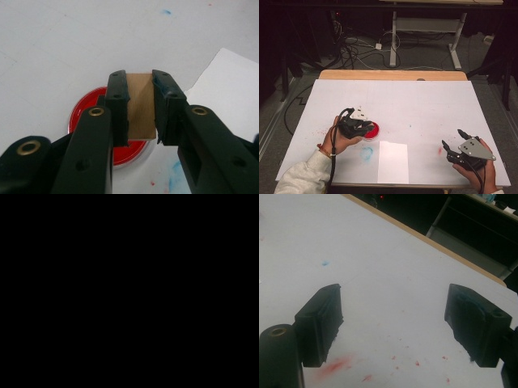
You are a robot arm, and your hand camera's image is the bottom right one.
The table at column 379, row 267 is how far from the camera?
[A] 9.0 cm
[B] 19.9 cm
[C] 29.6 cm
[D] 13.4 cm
[C]
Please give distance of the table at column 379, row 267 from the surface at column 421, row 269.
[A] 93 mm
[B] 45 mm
[A]
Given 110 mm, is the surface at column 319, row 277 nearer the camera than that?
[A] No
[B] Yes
[A]
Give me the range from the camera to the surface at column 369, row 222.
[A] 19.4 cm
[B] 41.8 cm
[B]
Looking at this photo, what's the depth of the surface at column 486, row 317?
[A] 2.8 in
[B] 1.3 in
[A]
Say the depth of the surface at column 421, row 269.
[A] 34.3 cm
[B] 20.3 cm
[A]
